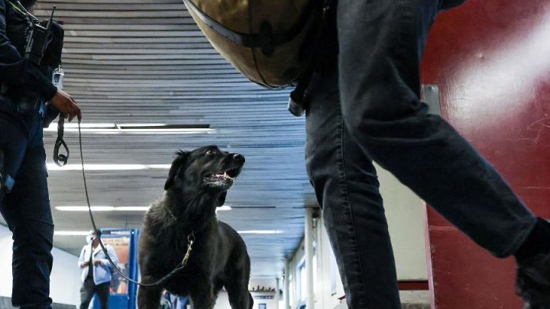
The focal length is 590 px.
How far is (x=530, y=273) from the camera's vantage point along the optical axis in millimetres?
1269

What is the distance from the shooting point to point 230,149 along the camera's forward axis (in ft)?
34.3

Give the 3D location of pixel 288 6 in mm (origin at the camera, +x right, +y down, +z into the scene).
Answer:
(32, -364, 1472)

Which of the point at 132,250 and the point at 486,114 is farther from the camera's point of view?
the point at 132,250

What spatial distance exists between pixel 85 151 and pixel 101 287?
8.10 feet

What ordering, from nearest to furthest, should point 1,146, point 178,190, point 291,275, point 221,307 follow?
point 1,146 → point 178,190 → point 291,275 → point 221,307

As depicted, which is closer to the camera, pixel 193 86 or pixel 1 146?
pixel 1 146

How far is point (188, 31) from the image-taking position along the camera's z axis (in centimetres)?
649

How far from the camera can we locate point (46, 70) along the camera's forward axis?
2.81 meters

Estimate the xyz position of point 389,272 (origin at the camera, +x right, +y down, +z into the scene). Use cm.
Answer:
(30, 32, 159)

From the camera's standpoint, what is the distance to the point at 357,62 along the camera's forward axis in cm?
134

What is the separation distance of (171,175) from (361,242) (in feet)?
5.41

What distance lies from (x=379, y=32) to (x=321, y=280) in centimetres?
1305

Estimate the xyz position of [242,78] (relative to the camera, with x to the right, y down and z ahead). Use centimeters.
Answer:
(-42, -96, 760)

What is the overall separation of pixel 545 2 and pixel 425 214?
4.56ft

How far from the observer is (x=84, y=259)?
34.8ft

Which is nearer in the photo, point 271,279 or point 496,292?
point 496,292

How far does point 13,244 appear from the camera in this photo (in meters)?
2.71

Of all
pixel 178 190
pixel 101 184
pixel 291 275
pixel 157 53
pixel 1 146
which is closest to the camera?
pixel 1 146

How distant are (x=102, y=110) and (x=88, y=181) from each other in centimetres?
482

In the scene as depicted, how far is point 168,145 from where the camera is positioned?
34.0 ft

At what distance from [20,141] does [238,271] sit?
60.8 inches

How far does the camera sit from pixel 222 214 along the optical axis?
16.2m
